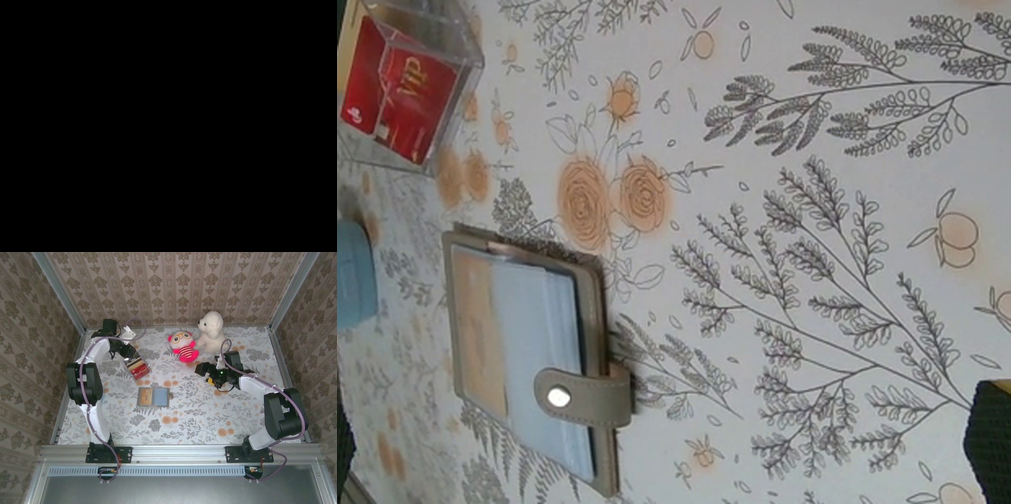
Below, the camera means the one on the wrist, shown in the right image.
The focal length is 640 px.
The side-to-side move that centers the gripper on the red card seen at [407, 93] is 14 cm left.
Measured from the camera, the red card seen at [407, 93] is 35 cm away.
